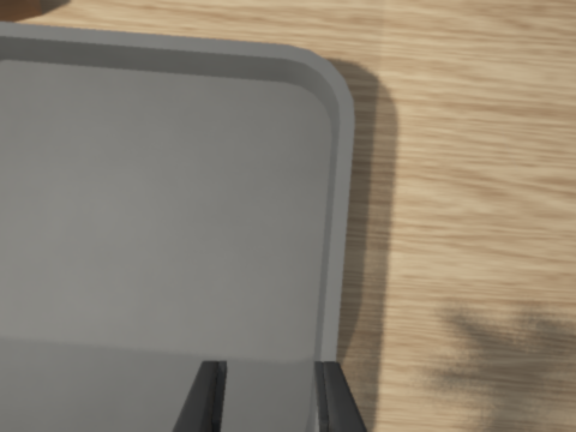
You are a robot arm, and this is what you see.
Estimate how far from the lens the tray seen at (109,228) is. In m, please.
0.322 m.
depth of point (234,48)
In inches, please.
11.2 in or so.
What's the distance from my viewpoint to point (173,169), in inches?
Point (173,169) sits about 12.8 in away.
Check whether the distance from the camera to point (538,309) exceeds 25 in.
Nope.
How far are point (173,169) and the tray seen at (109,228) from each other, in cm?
Best guess: 5.2 cm.
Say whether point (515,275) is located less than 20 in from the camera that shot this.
Yep.
